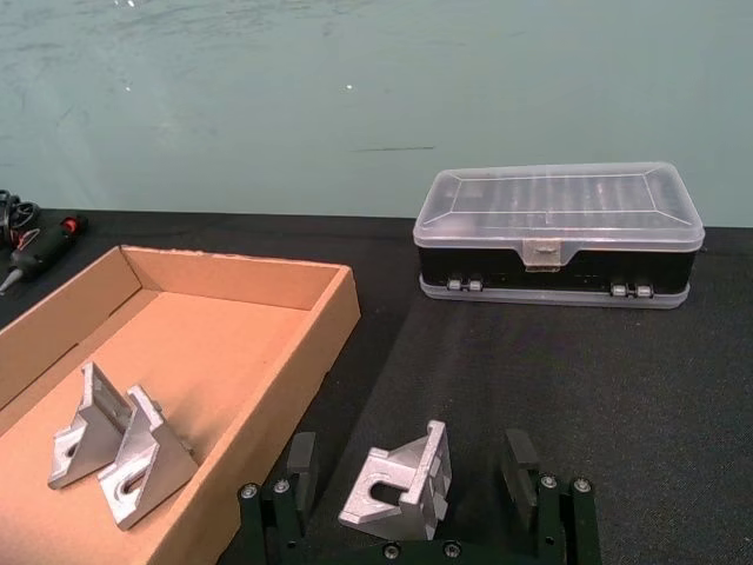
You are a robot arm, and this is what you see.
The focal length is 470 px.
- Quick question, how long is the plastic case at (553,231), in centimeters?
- 15.4 centimeters
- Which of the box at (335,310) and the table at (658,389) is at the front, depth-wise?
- the table
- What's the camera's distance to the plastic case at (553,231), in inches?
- 10.3 inches
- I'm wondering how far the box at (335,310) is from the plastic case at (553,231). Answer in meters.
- 0.132 meters
